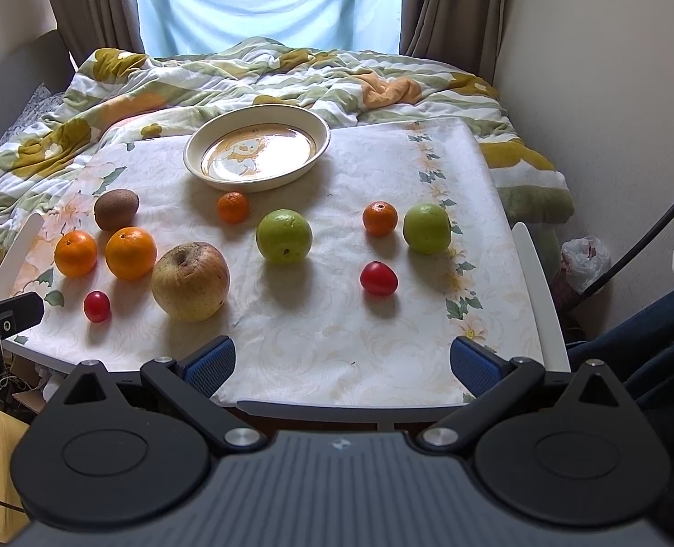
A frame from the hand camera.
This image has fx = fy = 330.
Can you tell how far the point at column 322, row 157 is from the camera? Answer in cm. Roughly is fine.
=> 44
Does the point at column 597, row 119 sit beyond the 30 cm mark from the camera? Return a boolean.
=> True
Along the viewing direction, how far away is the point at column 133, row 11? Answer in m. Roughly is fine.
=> 0.98
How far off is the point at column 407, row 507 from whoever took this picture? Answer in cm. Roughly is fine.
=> 4
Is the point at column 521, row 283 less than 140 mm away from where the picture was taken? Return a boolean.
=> False
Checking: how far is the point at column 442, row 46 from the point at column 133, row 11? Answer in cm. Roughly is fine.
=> 145
